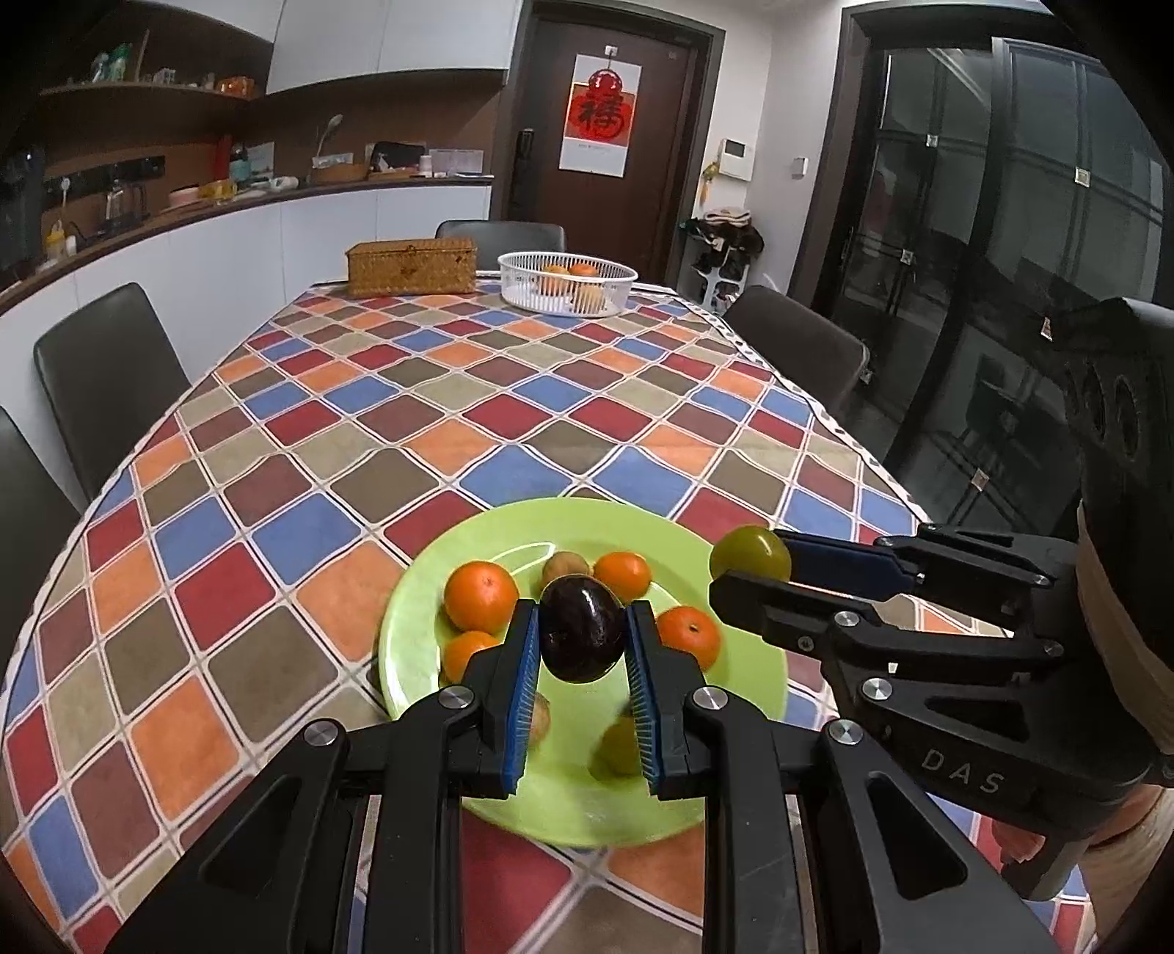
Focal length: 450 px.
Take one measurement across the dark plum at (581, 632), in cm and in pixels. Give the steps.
Real size: about 2.9 cm
Opposite edges: (581, 574), (581, 682)
Apparent size = 682 - 574 = 108 px
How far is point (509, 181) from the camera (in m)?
1.759
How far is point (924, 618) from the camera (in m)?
0.287
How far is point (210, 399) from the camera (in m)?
0.399
